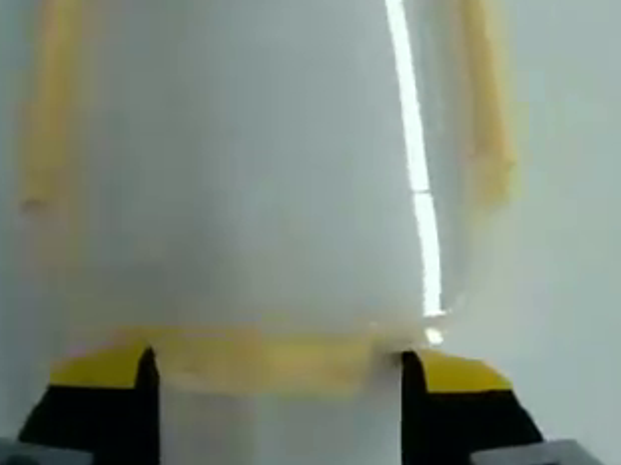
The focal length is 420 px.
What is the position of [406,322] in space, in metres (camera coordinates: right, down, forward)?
(0.030, 0.029, 0.128)

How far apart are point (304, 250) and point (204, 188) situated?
35mm

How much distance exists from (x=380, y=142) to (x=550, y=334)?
0.305ft

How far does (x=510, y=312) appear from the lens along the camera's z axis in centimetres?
13.0

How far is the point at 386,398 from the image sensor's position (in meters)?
0.13

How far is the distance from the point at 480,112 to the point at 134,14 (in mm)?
121

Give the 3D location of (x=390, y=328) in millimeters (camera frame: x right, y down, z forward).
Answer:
(25, 30, 127)

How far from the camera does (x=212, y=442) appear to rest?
125 mm

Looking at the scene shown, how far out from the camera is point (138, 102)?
11.9 centimetres

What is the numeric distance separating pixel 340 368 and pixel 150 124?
0.10 meters

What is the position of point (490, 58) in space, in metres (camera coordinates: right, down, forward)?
(0.063, -0.058, 0.127)

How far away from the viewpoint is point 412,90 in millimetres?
125

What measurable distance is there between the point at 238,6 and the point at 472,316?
0.414 ft

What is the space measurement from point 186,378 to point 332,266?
5.8 centimetres

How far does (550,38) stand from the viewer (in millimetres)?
128

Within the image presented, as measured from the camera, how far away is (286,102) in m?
0.12

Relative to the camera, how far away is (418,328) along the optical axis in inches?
5.03

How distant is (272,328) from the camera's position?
4.91 inches
